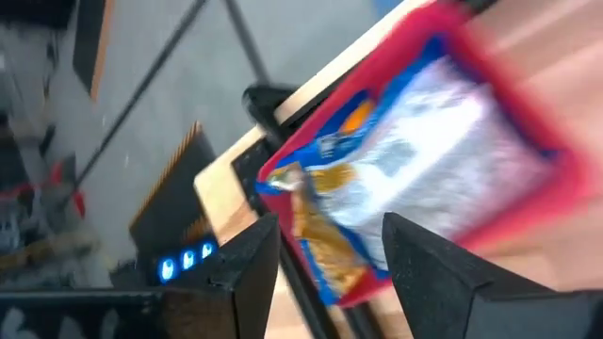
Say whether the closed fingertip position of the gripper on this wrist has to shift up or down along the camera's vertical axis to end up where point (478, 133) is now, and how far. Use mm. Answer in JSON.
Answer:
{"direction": "up", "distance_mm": 40}

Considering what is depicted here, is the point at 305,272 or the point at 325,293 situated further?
the point at 305,272

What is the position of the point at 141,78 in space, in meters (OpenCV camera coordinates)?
(-1.066, -0.617, 1.990)

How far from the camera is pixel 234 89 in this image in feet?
4.95

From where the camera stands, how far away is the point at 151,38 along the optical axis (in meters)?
1.85

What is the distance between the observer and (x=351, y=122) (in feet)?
0.70

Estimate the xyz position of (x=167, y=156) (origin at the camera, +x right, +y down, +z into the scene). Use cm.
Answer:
(-88.6, -10.1, 197.0)

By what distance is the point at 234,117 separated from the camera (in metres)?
1.54

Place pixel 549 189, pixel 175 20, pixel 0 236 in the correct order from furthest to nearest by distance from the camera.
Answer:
pixel 0 236
pixel 175 20
pixel 549 189

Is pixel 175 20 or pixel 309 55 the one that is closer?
pixel 309 55

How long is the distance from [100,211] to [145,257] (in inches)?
68.89

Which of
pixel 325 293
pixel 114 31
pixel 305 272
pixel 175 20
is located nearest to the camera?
pixel 325 293

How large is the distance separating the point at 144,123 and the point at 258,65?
3.664 feet

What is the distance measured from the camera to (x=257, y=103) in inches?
11.44

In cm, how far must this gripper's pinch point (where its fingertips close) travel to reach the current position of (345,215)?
7.3

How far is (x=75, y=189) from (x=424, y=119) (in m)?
3.73

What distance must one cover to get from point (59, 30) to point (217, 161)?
3.11 metres

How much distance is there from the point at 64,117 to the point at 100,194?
89.0 cm

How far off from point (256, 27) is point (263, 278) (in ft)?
4.80

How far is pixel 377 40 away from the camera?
237 mm

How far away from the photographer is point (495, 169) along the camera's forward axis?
163 mm

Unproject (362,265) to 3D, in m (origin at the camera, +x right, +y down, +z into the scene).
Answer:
(0.041, 0.065, 0.214)

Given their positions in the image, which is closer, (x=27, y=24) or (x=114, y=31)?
(x=114, y=31)

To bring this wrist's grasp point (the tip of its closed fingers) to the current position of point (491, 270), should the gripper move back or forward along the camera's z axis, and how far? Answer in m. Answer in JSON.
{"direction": "back", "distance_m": 0.045}

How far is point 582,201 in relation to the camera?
0.611 ft

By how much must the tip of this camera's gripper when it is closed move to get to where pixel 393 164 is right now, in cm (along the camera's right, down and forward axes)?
(4.1, -2.4, 6.5)

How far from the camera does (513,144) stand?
15.7 centimetres
